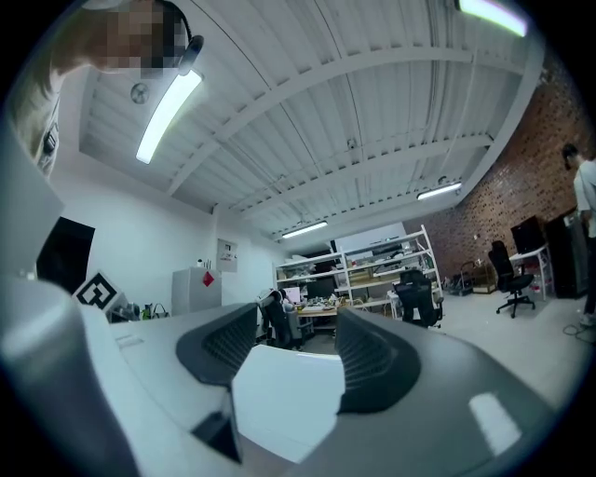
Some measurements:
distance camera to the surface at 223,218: 9 feet
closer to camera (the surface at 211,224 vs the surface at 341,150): The surface at 341,150
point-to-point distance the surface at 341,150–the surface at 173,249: 11 feet
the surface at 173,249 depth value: 6 feet
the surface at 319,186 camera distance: 9 feet
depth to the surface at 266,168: 8 feet
